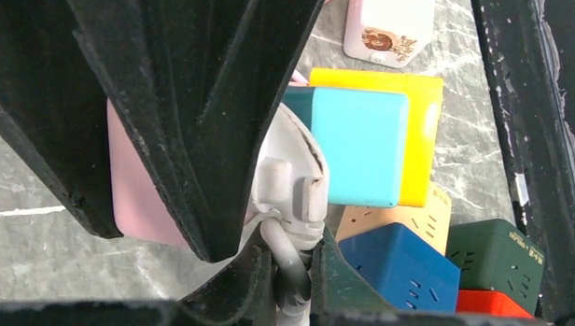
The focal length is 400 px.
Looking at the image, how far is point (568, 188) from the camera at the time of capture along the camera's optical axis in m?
0.35

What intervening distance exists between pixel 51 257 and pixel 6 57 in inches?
9.37

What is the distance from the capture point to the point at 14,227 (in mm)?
277

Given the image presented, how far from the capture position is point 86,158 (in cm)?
9.8

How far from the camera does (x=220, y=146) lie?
3.42 inches

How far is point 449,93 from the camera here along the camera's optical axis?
0.36 meters

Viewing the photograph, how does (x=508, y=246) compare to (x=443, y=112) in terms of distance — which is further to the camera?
(x=443, y=112)

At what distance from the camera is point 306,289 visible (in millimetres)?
117

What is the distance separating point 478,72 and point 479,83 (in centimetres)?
1.1

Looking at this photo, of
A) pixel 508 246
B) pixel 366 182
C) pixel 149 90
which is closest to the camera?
pixel 149 90

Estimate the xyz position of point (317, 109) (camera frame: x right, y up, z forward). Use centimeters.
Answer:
(1.0, 1.8, 13.6)

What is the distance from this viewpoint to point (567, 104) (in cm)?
37.0

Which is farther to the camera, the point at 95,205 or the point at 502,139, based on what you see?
the point at 502,139

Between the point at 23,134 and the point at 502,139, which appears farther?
the point at 502,139

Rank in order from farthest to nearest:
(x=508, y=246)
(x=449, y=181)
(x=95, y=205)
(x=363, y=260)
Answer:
(x=449, y=181), (x=508, y=246), (x=363, y=260), (x=95, y=205)

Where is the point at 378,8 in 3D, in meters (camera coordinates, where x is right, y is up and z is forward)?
(0.067, 0.112, 0.296)

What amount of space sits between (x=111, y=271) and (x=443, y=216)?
0.750 ft

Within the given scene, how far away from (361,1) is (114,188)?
0.26 m

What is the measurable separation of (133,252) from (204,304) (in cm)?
23.0

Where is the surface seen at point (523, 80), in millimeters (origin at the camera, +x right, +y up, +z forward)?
(225, 78, 371)

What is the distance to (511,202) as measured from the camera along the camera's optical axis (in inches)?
13.54

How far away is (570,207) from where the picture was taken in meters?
0.35

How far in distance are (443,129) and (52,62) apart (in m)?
0.32
